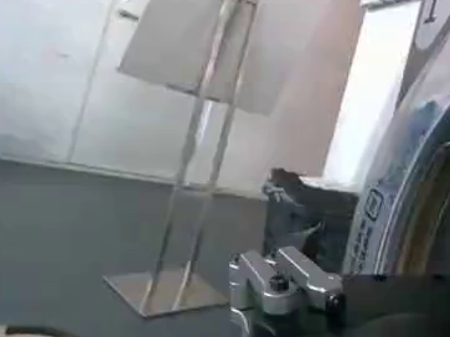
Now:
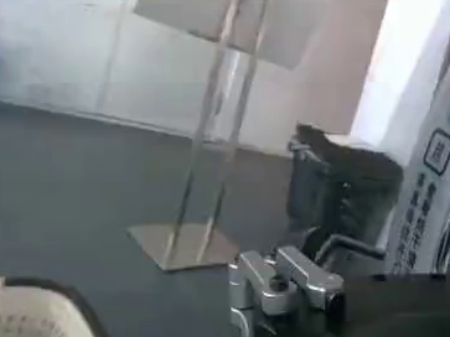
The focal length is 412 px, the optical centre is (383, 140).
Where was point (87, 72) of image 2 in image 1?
[60, 122]
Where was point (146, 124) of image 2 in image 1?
[119, 171]
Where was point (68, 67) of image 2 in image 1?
[40, 117]
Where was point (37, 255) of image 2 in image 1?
[15, 308]
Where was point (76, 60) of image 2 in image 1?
[48, 110]
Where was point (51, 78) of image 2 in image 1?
[22, 129]
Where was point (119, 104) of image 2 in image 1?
[92, 152]
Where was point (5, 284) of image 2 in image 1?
[7, 333]
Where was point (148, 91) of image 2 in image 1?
[121, 138]
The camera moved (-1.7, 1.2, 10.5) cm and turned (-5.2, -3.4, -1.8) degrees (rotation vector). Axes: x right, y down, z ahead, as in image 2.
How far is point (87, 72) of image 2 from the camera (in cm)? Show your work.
Same point in image 1: (60, 122)
Lens distortion: too large to triangulate
Depth: about 259.4 cm
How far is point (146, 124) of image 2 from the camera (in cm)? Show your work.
Same point in image 1: (119, 171)
Lens distortion: small
With the camera's turn undone = (119, 171) rotated by (5.2, 3.4, 1.8) degrees = (152, 125)
Parallax in x = 152 - 146 = 6 px, too small to triangulate
Depth: about 284.5 cm
